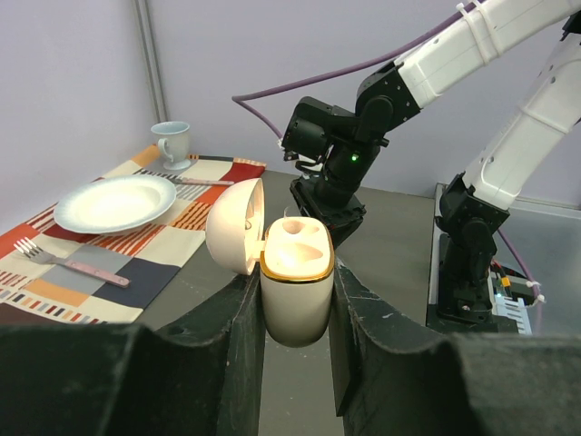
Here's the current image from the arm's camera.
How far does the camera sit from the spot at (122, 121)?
84.7 cm

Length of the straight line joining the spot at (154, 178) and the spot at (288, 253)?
67.8 cm

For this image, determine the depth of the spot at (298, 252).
11.3 cm

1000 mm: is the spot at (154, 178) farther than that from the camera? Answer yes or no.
no

